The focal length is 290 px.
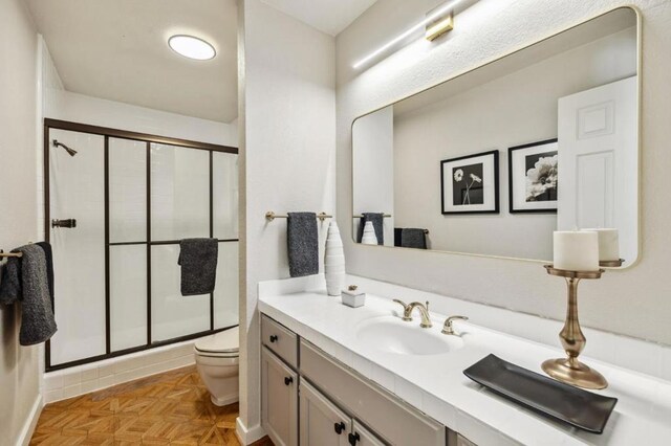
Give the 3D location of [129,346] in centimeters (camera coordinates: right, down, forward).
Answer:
(-179, 107, 251)

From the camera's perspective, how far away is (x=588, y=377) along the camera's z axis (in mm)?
773

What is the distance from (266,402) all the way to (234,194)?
215 centimetres

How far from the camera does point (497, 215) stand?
119cm

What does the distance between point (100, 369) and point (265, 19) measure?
2764 millimetres

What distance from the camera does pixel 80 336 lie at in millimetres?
2461

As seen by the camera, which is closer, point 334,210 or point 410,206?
point 410,206

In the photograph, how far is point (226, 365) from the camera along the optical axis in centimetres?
189

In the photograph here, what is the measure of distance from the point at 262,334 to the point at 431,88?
1.57 meters

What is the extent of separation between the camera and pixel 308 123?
1.89 m

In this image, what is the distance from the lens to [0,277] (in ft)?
4.32

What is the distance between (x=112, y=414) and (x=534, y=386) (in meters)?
2.47

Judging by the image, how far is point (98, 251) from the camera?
2516 millimetres

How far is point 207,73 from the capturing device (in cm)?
231

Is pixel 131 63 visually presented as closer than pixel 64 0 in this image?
No

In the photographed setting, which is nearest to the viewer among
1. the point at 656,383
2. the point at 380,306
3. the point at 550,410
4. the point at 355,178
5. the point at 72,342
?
the point at 550,410

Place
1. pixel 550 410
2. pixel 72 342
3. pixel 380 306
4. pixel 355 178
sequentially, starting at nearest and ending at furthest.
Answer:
pixel 550 410
pixel 380 306
pixel 355 178
pixel 72 342

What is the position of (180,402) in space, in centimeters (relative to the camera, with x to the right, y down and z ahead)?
(-110, 127, 205)

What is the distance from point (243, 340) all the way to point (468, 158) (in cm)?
153

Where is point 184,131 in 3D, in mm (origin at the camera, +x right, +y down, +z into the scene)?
(-1673, -1013, 3195)

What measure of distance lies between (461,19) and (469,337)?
1.35 meters

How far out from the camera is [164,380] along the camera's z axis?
2348mm

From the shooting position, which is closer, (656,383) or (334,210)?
(656,383)
